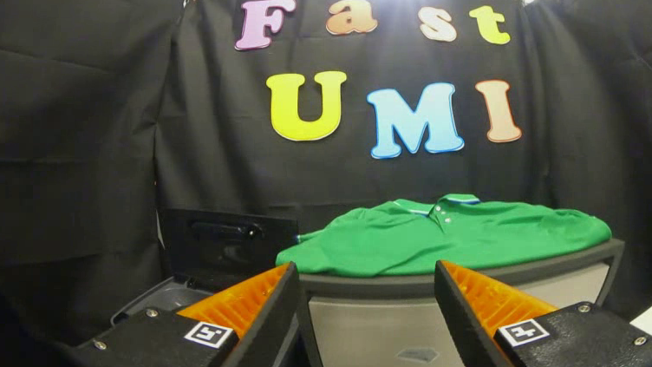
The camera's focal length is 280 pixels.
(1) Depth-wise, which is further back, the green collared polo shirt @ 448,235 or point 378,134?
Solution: I think point 378,134.
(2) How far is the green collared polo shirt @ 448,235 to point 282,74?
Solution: My estimate is 954 mm.
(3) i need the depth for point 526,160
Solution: That's 885 mm.
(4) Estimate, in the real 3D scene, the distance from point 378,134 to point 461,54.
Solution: 536 mm or so.
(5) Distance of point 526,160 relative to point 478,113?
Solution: approx 299 mm
